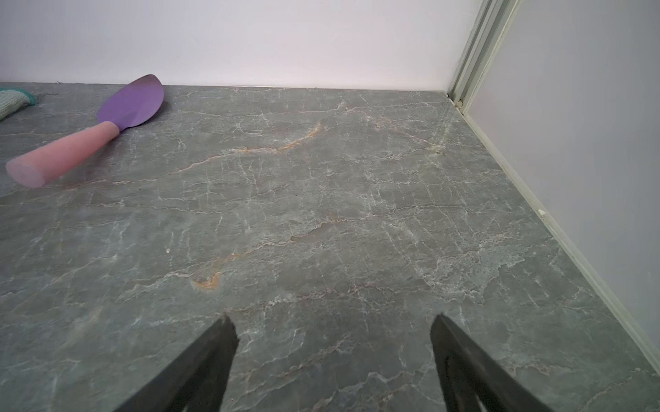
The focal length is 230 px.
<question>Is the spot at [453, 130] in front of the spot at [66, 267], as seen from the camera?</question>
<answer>no</answer>
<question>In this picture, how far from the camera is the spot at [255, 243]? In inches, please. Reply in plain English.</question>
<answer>Approximately 7.8 inches.</answer>
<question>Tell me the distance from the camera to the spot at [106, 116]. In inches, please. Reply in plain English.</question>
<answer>Approximately 11.8 inches.</answer>
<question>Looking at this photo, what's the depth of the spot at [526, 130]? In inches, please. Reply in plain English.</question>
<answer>Its depth is about 11.7 inches.</answer>
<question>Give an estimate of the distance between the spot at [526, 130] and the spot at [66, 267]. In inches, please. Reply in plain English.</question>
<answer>I get 19.2 inches.</answer>
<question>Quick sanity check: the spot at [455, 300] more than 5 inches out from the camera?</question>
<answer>yes</answer>
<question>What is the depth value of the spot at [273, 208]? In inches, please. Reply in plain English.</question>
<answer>Roughly 8.8 inches.</answer>
